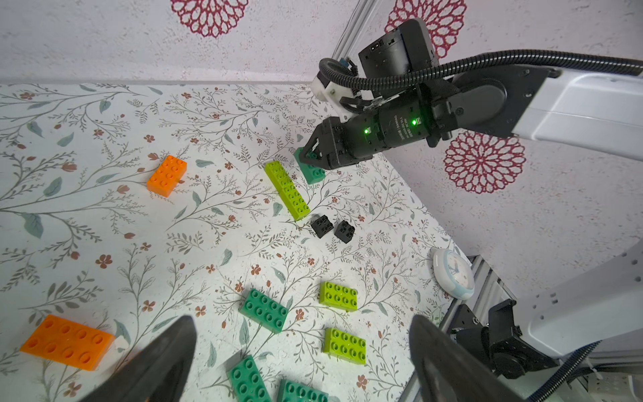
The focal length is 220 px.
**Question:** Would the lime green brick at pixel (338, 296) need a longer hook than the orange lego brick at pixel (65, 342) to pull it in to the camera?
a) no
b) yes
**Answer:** b

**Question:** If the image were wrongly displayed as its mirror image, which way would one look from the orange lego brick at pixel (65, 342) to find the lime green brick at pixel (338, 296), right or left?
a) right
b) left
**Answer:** b

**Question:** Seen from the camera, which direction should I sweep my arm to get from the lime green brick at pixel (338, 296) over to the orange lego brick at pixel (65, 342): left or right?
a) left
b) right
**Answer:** a

